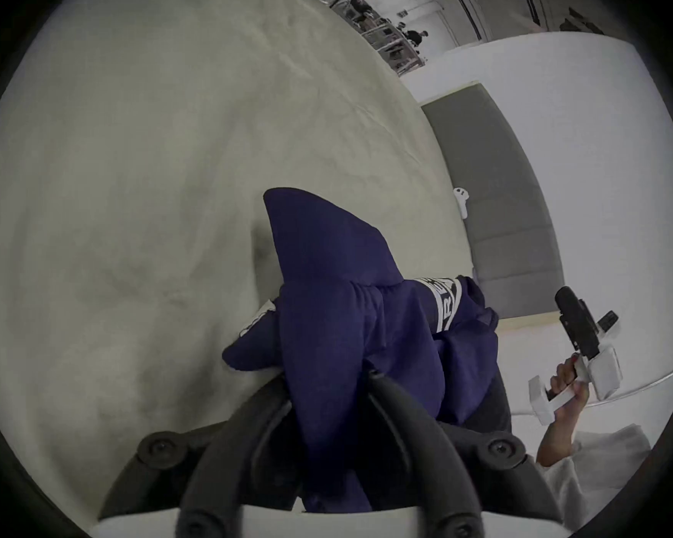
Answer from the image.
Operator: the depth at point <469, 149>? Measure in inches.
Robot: 30.1 in
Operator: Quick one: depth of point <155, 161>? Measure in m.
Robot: 0.068 m
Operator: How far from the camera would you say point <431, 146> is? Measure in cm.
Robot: 61.8 cm
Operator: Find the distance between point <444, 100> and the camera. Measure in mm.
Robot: 826 mm
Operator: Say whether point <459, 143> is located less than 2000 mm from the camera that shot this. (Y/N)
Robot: Y
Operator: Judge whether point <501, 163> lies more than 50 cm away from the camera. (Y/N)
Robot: Y
